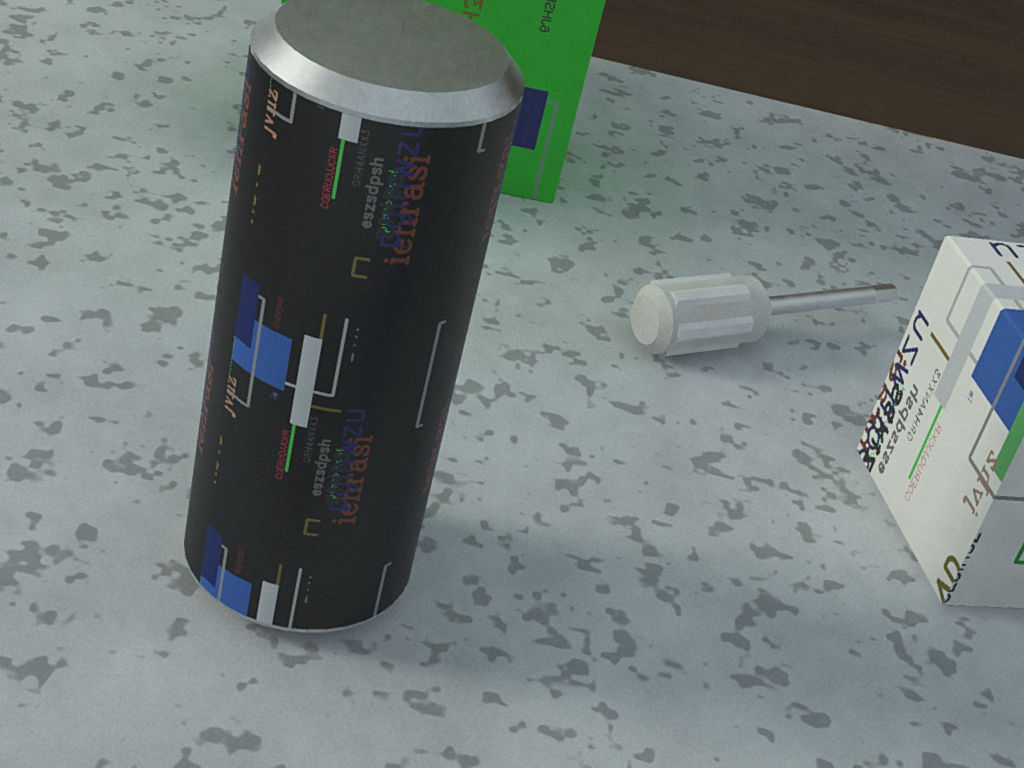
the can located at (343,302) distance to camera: 12.2 in
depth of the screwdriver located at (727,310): 19.3 in
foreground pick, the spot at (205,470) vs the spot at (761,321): the spot at (205,470)
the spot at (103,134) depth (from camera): 21.0 in
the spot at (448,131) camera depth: 11.6 in
